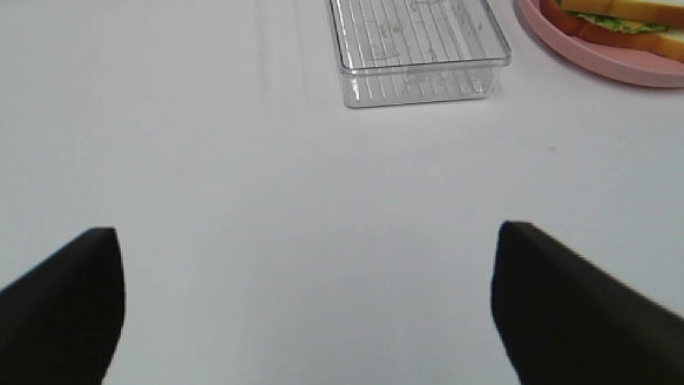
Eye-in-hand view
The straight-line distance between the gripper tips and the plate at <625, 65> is 17.5 inches.
